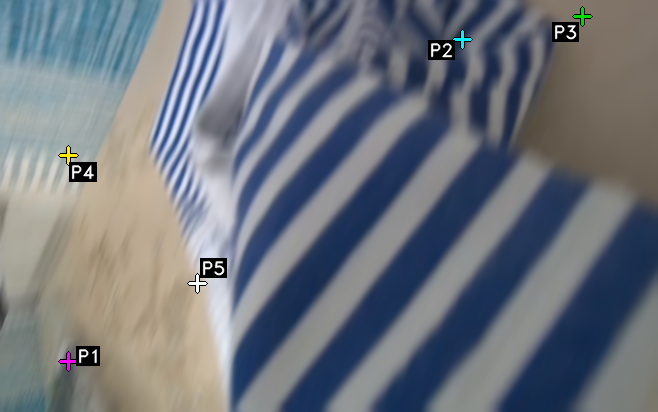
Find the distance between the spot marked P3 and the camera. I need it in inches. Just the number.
4.2

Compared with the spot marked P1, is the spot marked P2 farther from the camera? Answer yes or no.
no

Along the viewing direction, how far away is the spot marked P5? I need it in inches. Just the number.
10.4

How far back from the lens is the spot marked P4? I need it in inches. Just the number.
16.5

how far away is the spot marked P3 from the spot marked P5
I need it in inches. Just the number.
9.6

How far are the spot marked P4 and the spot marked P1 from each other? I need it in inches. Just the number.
9.1

